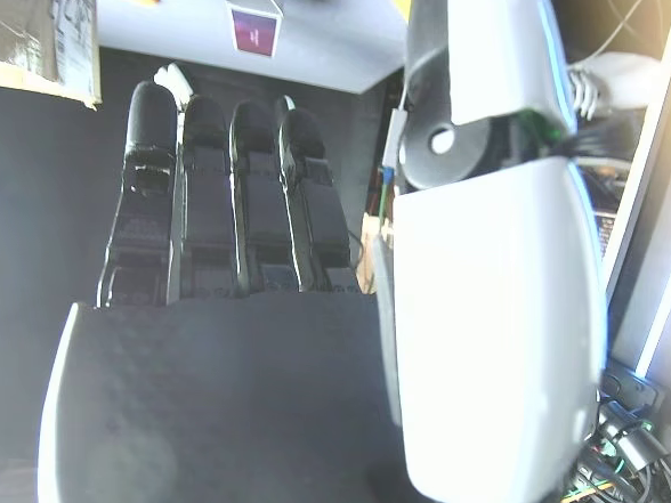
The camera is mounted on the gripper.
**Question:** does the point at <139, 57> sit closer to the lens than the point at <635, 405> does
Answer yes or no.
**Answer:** No

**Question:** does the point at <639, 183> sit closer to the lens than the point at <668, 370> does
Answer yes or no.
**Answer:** No

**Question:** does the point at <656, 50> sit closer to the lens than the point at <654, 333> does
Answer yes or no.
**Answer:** No

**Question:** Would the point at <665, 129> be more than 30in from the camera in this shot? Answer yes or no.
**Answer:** No

